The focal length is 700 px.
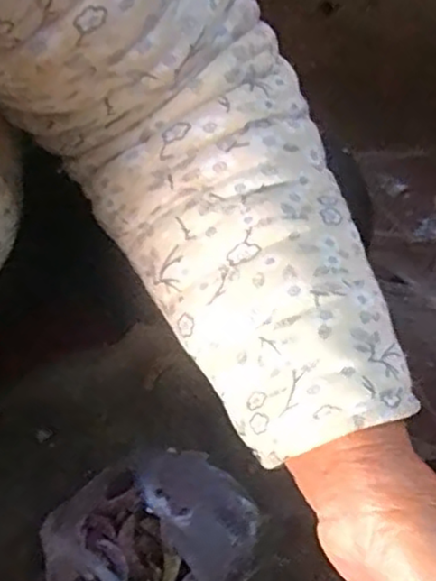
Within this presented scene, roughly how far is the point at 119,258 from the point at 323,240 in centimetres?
58.6

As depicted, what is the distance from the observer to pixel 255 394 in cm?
30.1

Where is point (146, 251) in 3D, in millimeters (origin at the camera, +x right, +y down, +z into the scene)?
(-32, -16, 339)

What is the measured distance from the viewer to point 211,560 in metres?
0.66

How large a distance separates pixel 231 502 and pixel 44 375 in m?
0.27

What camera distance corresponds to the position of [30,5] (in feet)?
0.85

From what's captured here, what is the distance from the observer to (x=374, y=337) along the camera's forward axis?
298 millimetres

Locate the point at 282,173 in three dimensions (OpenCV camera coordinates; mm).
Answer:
(30, -50, 321)

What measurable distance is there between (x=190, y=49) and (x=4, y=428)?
2.036 ft

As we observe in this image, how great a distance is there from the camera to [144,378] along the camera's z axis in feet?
2.81

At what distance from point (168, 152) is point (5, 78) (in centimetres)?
7.1

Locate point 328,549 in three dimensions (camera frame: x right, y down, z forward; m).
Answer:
(0.050, 0.118, 0.298)

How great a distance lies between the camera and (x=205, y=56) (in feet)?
1.07

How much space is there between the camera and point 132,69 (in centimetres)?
30.3

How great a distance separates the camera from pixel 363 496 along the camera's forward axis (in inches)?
10.88

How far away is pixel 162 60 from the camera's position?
307mm
